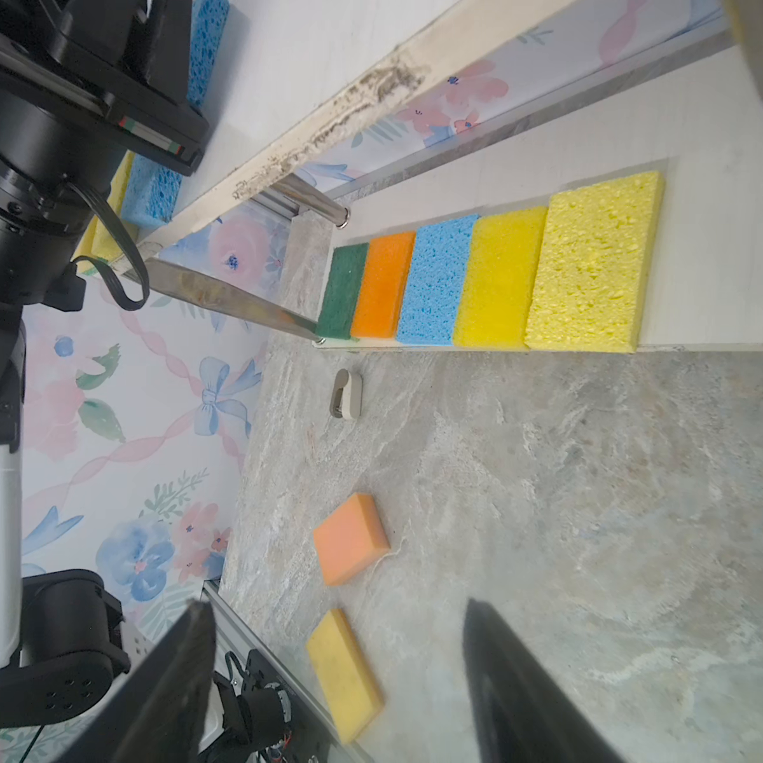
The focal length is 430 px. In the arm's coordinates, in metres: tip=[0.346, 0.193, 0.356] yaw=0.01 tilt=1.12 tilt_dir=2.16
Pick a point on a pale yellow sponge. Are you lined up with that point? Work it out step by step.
Pale yellow sponge: at (601, 226)
Going straight down, the gripper lands at: (686, 581)
Offset right in the picture ≈ 0.024 m (as if seen from straight overhead; perspective puts the point's pixel left of the landing spot)
Offset up in the picture ≈ 0.233 m
Picture right, in the arm's axes = (cos(yaw), sin(yaw)) = (cos(0.01), sin(0.01)) = (1.000, 0.010)
Picture up, in the arm's axes = (-sin(yaw), cos(yaw)) = (-0.010, 1.000)
Move = offset right · picture right + offset up · picture up = 0.024 · (1.000, 0.010) + 0.233 · (-0.010, 1.000) = (0.022, 0.233) m
Goal = tip + move = (0.346, 0.193) + (0.022, 0.233) = (0.368, 0.426) m
Distance to move = √(0.022² + 0.233²) = 0.234 m
Lined up (within 0.02 m)? 0.234 ≥ 0.02, so no
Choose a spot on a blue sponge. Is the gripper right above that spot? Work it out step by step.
Blue sponge: at (444, 242)
Going straight down, the gripper lands at: (686, 581)
Offset right in the picture ≈ -0.109 m
Offset up in the picture ≈ 0.300 m
Picture right, in the arm's axes = (cos(yaw), sin(yaw)) = (cos(0.01), sin(0.01)) = (1.000, 0.010)
Picture up, in the arm's axes = (-sin(yaw), cos(yaw)) = (-0.010, 1.000)
Move = offset right · picture right + offset up · picture up = -0.109 · (1.000, 0.010) + 0.300 · (-0.010, 1.000) = (-0.112, 0.299) m
Goal = tip + move = (0.346, 0.193) + (-0.112, 0.299) = (0.234, 0.492) m
Distance to move = √((-0.112)² + 0.299²) = 0.319 m
Lined up (within 0.02 m)? 0.319 ≥ 0.02, so no
